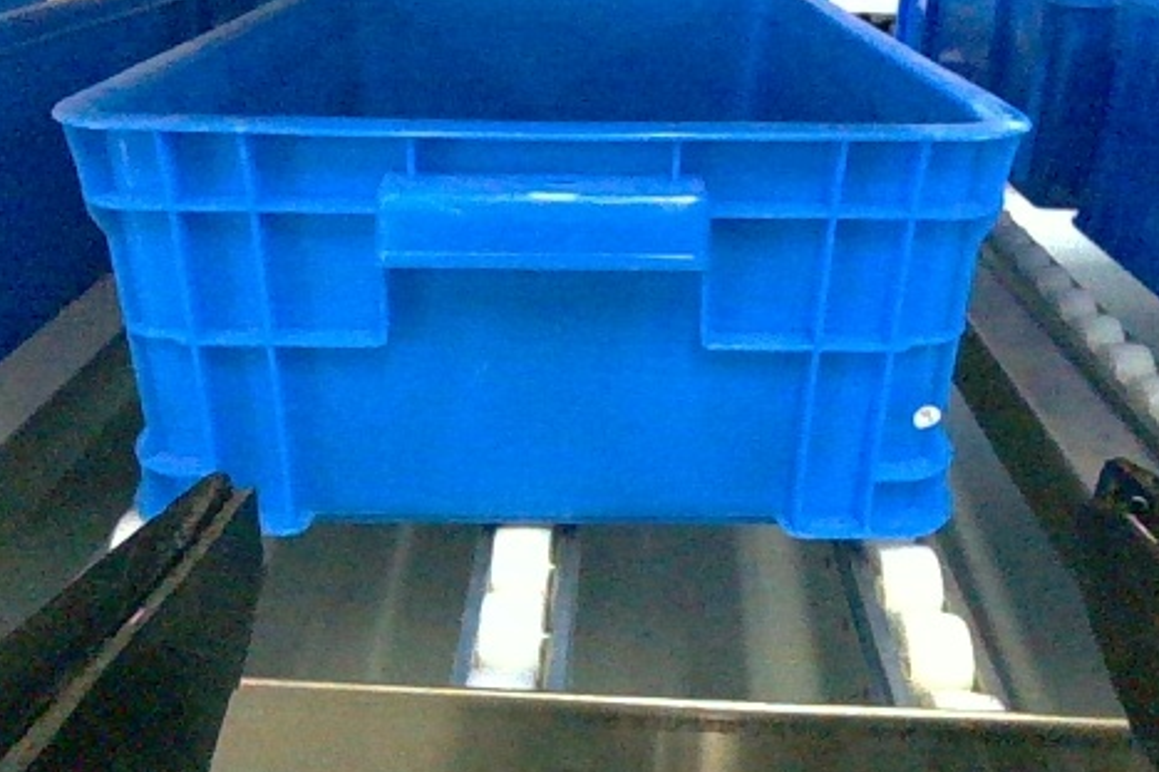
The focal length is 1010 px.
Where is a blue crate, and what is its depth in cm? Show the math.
Location: (477, 249)
Edge pixels: (111, 249), (975, 257)
Apparent size = sqrt((975 - 111)^2 + (257 - 249)^2) = 864 px
Physical size: about 29.3 cm
Depth = focal length * physical size / apparent size = 1010 * 29.3 / 864 = 34.3 cm
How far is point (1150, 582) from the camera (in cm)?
9.0
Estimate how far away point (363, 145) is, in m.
0.317
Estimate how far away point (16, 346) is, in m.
0.496
